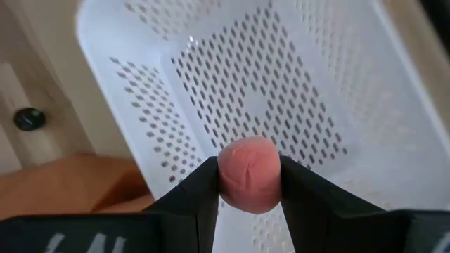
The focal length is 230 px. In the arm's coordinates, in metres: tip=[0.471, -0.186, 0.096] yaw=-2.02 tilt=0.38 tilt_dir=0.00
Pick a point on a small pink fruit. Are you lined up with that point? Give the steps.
Small pink fruit: pixel (250, 173)
Going straight down, the gripper lands at: (251, 165)
Gap right in the image: about 0.002 m
Gap up in the image: about 0.001 m
Image right, in the arm's axes = (cos(yaw), sin(yaw)) = (cos(-2.02), sin(-2.02)) = (-0.434, -0.901)
Image up, in the arm's axes = (-sin(yaw), cos(yaw)) = (0.901, -0.434)
Move = gap right * image right + gap up * image up = 0.002 * (-0.434, -0.901) + 0.001 * (0.901, -0.434) = (0.000, -0.002) m
Target = tip + move = (0.471, -0.186) + (0.000, -0.002) = (0.471, -0.188) m
Distance to move = sqrt(0.000^2 + (-0.002)^2) = 0.002 m
Lined up (within 0.02 m)? 0.002 < 0.02, so yes
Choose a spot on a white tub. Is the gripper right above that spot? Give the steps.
White tub: pixel (337, 77)
Going straight down, the gripper lands at: (251, 165)
Gap right in the image: about 0.063 m
Gap up in the image: about 0.057 m
Image right, in the arm's axes = (cos(yaw), sin(yaw)) = (cos(-2.02), sin(-2.02)) = (-0.434, -0.901)
Image up, in the arm's axes = (-sin(yaw), cos(yaw)) = (0.901, -0.434)
Move = gap right * image right + gap up * image up = 0.063 * (-0.434, -0.901) + 0.057 * (0.901, -0.434) = (0.024, -0.082) m
Target = tip + move = (0.471, -0.186) + (0.024, -0.082) = (0.495, -0.268) m
Distance to move = sqrt(0.024^2 + (-0.082)^2) = 0.085 m
Lined up (within 0.02 m)? 0.085 >= 0.02, so no
